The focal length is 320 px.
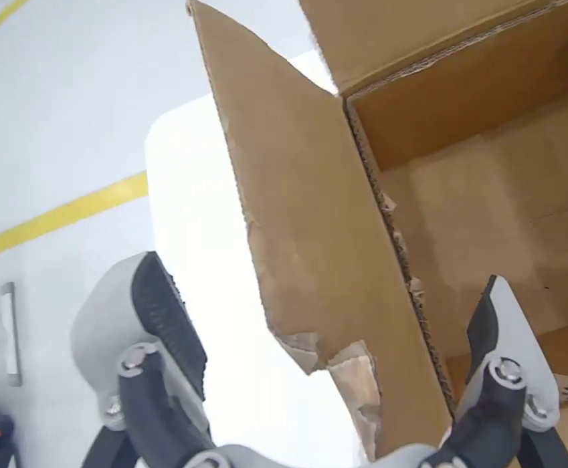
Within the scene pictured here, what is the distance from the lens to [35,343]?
4.889 ft

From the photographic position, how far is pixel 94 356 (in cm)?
9.2

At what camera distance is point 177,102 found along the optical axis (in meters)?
1.38

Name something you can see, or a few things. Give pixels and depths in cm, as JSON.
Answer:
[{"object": "box", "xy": [547, 226], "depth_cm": 28.5}]

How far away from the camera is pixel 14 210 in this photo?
66.03 inches

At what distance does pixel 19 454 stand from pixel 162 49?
193.7 centimetres

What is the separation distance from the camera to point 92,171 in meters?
1.51

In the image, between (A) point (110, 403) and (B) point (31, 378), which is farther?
(B) point (31, 378)

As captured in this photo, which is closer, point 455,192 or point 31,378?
point 455,192

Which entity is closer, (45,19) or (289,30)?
(289,30)

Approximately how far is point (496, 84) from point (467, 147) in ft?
0.28

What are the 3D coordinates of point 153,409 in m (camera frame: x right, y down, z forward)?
(-0.030, 0.039, 0.072)

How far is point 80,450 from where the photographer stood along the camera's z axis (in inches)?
51.55

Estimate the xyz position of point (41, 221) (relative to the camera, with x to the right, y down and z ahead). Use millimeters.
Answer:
(-1125, -56, 1593)

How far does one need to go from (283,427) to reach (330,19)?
413 millimetres

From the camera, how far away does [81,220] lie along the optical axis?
1.50 meters

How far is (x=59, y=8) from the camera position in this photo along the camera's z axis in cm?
179.5

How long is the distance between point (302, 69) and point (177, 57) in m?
1.20
